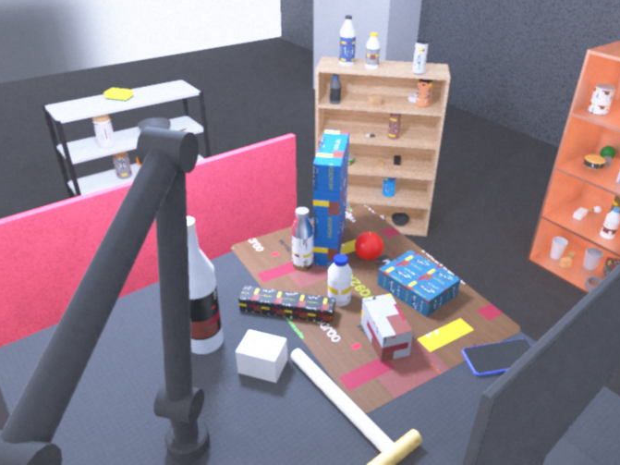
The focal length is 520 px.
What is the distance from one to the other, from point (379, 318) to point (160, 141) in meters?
0.593

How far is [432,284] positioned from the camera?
1187mm

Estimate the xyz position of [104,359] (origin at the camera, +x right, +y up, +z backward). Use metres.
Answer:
(-0.414, -0.256, -1.076)

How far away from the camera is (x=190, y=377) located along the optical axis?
32.37 inches

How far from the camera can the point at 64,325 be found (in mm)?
529

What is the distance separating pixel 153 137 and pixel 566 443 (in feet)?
2.756

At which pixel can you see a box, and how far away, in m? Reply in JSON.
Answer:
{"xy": [287, 304], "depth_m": 1.149}

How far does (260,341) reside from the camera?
1.027 meters

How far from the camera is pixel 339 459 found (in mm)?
883

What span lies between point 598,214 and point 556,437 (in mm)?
1931

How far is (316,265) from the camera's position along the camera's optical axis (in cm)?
132.6

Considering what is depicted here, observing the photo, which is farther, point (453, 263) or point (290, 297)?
point (453, 263)

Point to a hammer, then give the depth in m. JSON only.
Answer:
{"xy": [358, 417], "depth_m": 0.923}

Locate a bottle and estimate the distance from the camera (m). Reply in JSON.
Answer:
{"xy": [340, 280], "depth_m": 1.157}

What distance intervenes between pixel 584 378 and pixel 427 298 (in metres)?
0.472

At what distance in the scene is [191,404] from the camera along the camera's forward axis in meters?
0.819

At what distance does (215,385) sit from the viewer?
3.335 ft

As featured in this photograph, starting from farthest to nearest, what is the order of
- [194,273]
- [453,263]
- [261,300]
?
[453,263] > [261,300] > [194,273]

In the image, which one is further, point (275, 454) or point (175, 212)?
point (275, 454)

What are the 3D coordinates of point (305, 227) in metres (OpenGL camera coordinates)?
(-0.011, 0.011, -1.242)
